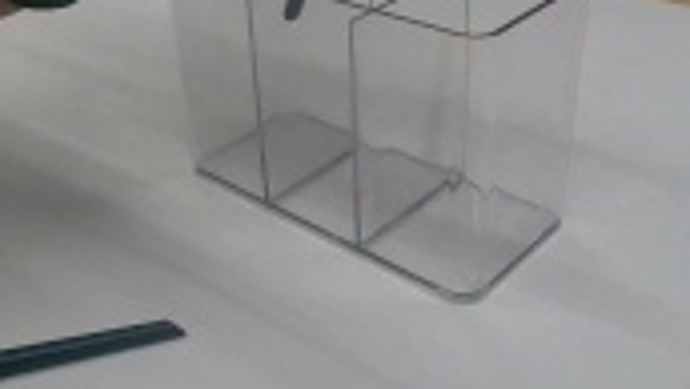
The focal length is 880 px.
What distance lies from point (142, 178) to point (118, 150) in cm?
2.7

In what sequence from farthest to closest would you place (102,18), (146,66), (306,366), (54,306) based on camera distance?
(102,18), (146,66), (54,306), (306,366)

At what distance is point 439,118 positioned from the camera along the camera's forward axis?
233 mm

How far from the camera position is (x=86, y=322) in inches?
10.26

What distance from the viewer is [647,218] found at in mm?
296

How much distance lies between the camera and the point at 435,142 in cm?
23.9

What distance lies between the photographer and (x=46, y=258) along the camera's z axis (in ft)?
0.94

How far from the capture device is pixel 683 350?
0.803 feet

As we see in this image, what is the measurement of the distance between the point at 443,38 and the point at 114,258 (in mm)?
135

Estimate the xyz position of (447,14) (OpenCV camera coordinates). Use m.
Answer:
(0.032, -0.057, 0.270)

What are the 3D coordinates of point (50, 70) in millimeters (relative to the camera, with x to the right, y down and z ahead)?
(-142, -60, 412)

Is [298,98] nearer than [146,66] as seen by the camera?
Yes

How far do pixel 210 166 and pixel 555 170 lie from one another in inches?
4.92

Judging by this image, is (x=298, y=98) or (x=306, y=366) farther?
(x=298, y=98)

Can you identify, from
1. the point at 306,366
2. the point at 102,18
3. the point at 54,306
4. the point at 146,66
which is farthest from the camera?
the point at 102,18

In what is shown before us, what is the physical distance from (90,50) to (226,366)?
0.24 meters

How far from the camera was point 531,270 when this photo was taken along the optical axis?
275 millimetres

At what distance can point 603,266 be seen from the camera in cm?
27.5

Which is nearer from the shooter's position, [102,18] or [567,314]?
[567,314]

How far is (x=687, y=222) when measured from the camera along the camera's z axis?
0.964 ft

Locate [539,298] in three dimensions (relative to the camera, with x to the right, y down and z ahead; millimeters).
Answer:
(58, 31, 264)

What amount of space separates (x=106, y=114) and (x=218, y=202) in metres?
0.09
